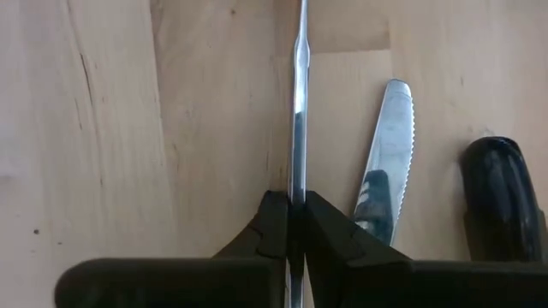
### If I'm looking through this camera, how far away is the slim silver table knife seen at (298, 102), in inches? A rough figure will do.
4 in

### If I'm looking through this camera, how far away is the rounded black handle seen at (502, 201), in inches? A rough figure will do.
4 in

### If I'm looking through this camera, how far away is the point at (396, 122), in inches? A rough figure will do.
4 in

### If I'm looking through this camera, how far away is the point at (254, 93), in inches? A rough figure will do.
4 in

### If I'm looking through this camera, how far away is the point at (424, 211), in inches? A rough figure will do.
5 in

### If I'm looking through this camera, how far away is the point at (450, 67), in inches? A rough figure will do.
4 in

